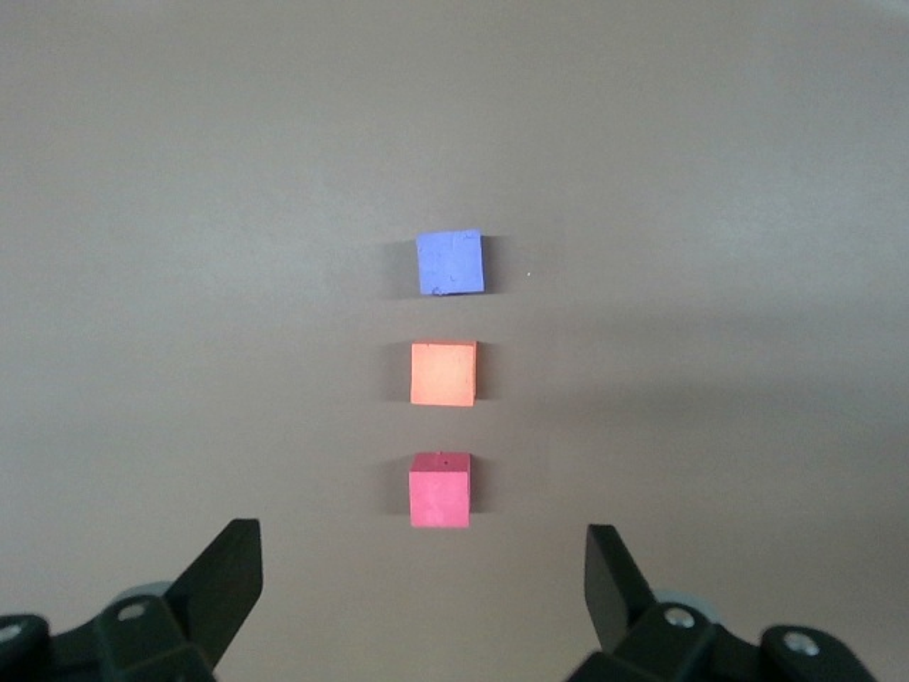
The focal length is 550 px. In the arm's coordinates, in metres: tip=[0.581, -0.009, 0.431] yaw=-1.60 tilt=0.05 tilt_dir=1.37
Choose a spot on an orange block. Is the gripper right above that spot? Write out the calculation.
Orange block: at (443, 365)
Going straight down, the gripper lands at: (467, 379)
Gap right in the image ≈ -0.022 m
Gap up in the image ≈ 0.013 m
Image right, in the arm's axes = (cos(yaw), sin(yaw)) = (cos(-1.60), sin(-1.60)) = (-0.029, -1.000)
Image up, in the arm's axes = (-sin(yaw), cos(yaw)) = (1.000, -0.029)
Move = gap right × image right + gap up × image up = -0.022 × (-0.029, -1.000) + 0.013 × (1.000, -0.029) = (0.014, 0.022) m
New position = tip + move = (0.581, -0.009) + (0.014, 0.022) = (0.595, 0.013) m
Length of the move = √(0.014² + 0.022²) = 0.026 m
Lined up (within 0.02 m)? 0.026 ≥ 0.02, so no
